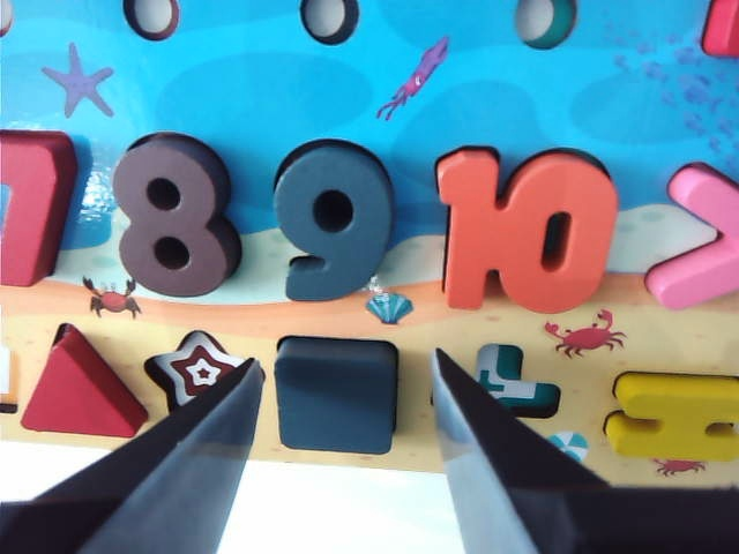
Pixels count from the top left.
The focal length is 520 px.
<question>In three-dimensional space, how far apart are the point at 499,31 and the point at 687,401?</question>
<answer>They're about 109 millimetres apart.</answer>
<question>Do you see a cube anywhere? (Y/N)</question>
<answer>Y</answer>
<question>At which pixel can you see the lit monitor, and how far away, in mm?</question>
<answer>I don't see a lit monitor.</answer>
